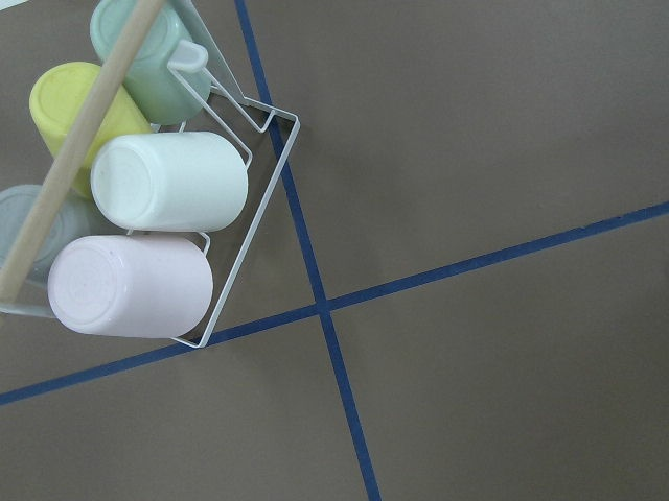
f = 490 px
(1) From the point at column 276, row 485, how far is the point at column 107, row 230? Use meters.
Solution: In the real scene, the point at column 276, row 485 and the point at column 107, row 230 are separated by 0.247 m, point to point.
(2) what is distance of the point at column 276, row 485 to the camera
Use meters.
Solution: Looking through the camera, the point at column 276, row 485 is about 0.406 m away.
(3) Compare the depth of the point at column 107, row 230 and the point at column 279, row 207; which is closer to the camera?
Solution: Weighing the point at column 107, row 230 against the point at column 279, row 207 for camera distance, the nearer is the point at column 107, row 230.
